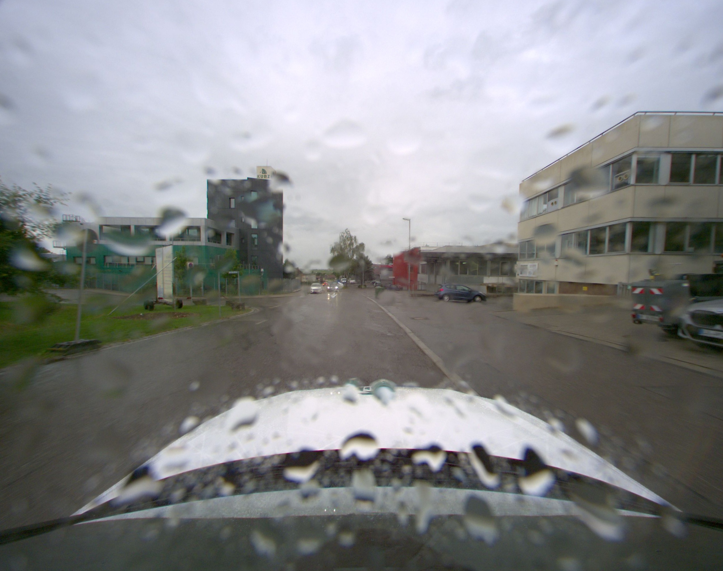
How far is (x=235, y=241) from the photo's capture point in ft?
168

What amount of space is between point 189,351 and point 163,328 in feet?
13.6

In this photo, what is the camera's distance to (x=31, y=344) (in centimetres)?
683

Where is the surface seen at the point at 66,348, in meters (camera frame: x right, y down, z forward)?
(-6.92, 1.48, 6.23)

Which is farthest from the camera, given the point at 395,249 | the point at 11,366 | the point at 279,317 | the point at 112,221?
the point at 395,249

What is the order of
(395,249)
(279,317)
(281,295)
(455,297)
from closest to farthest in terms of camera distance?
(279,317)
(455,297)
(281,295)
(395,249)

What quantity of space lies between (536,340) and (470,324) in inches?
108

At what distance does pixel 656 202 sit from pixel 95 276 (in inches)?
880

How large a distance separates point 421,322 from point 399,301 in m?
10.7

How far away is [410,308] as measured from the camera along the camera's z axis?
51.4 ft

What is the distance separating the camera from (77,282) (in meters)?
7.35

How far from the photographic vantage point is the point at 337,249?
6350cm

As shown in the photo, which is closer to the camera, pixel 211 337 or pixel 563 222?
pixel 211 337

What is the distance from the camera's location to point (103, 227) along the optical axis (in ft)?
155

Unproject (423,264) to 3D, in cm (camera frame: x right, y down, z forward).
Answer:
(1090, -359, 5147)

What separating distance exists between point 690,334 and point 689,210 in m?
12.5

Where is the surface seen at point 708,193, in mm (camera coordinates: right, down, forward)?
(16290, -4229, 12868)

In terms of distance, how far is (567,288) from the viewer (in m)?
17.4

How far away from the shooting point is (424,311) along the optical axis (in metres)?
13.8

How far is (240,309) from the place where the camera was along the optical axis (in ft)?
53.0

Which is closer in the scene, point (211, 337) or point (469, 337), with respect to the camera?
point (469, 337)

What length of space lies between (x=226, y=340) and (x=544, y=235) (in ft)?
70.0

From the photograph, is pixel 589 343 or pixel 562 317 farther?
pixel 562 317
